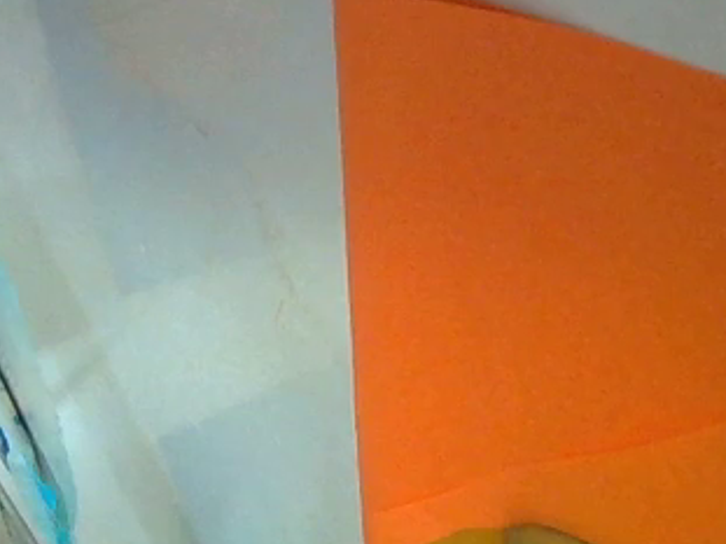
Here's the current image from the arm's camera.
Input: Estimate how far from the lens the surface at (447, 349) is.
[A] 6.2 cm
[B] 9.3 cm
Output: [B]
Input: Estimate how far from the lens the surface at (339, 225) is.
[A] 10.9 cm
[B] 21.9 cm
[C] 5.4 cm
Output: [A]
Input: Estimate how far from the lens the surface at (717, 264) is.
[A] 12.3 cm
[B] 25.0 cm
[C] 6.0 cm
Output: [C]
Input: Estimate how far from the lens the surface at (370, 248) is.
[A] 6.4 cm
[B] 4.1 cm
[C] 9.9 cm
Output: [C]
